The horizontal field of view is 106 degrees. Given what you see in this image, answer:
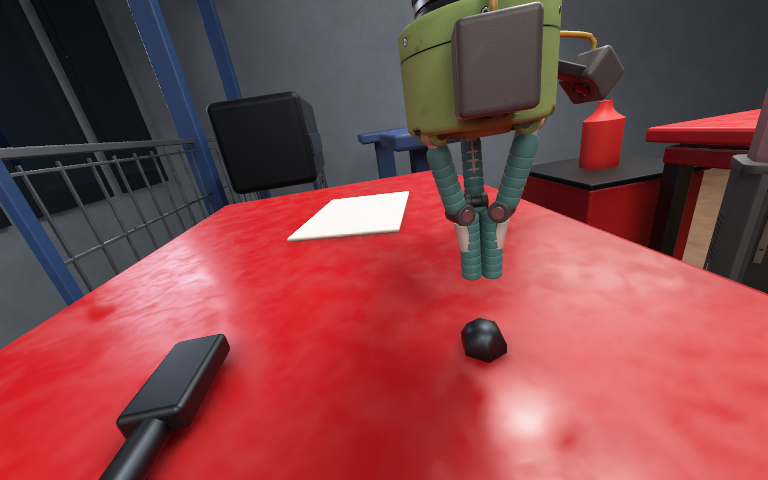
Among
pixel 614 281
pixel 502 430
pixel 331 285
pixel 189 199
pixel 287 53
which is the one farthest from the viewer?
pixel 189 199

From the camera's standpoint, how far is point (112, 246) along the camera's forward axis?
2.48 metres

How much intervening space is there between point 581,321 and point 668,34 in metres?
5.49

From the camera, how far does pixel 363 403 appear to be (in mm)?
202

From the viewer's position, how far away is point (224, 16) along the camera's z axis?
3.04 metres

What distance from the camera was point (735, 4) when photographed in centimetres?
363.6

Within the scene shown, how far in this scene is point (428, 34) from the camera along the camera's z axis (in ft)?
0.45

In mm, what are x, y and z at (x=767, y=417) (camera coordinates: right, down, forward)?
(207, 96, 158)

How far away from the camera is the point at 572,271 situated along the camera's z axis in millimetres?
315

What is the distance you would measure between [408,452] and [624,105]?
5.27 m

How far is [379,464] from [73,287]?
1261 millimetres

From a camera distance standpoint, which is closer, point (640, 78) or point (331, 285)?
point (331, 285)

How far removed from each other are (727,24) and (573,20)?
2123mm

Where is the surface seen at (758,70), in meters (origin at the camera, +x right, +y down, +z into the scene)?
(5.079, -2.299, 3.967)

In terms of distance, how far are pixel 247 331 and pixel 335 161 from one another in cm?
358.5

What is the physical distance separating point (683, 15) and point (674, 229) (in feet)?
14.16

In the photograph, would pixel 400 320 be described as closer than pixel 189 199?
Yes

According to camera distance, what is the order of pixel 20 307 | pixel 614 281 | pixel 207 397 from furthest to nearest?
pixel 20 307 → pixel 614 281 → pixel 207 397

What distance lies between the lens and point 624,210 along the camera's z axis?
1389 millimetres

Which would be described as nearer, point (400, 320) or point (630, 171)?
point (400, 320)

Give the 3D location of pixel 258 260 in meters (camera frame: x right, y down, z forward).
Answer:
(-0.206, 0.034, 0.479)

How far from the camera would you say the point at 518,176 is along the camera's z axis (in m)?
0.17

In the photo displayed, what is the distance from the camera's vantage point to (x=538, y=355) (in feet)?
0.72
